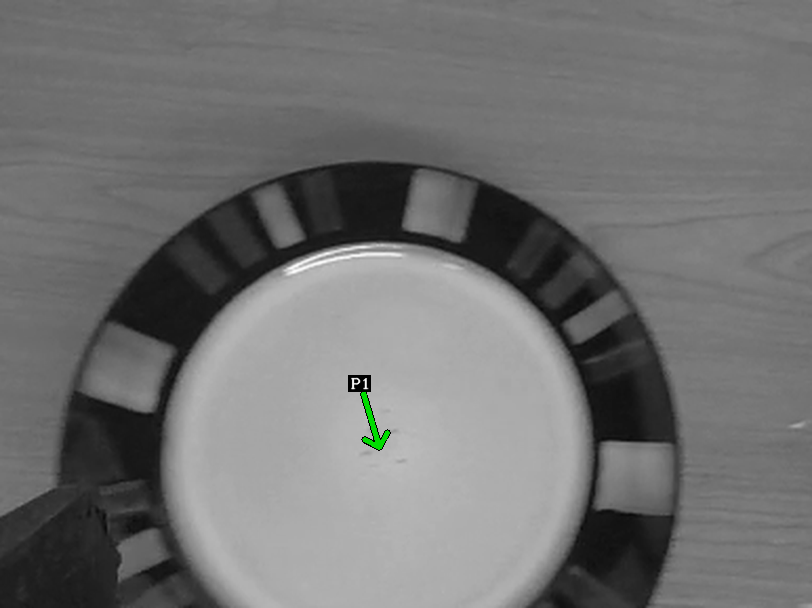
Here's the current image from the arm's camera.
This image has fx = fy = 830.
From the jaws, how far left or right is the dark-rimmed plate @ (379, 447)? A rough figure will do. left: 2 inches
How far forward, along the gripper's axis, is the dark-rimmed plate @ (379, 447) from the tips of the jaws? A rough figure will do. about 7 inches
